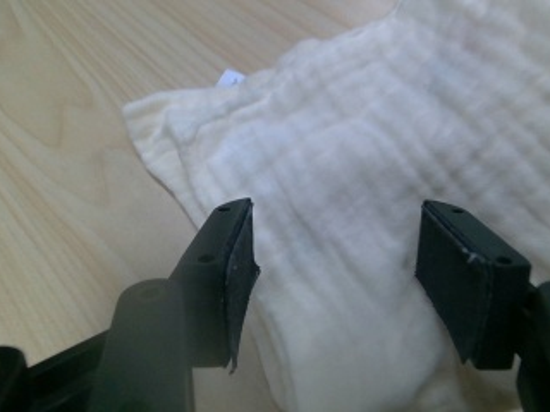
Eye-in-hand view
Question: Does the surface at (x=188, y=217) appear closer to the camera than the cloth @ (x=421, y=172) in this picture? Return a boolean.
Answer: false

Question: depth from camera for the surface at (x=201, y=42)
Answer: 18.1 cm

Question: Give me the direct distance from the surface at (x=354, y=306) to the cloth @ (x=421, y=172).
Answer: 4.3 cm

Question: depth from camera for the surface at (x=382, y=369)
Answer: 8.0 cm

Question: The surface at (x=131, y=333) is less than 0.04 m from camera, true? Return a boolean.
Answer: false

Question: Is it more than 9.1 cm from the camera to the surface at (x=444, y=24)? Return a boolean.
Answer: true

